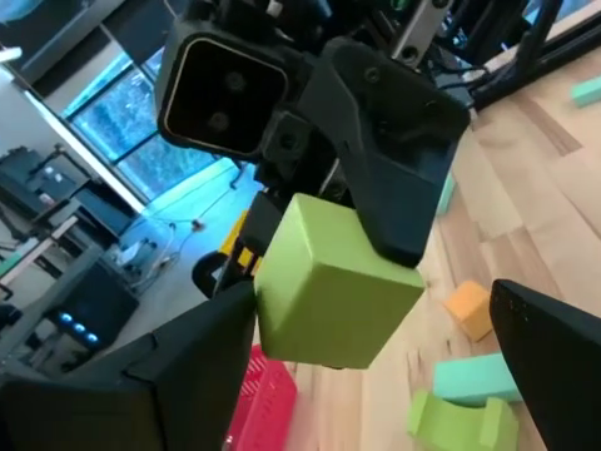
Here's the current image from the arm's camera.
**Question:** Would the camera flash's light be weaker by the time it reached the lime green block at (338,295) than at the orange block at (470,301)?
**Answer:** no

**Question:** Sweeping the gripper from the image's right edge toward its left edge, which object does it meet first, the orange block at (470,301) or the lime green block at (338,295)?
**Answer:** the orange block

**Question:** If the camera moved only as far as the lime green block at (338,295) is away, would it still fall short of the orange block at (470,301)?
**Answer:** yes

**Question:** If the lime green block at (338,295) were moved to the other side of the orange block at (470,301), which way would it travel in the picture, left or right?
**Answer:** right

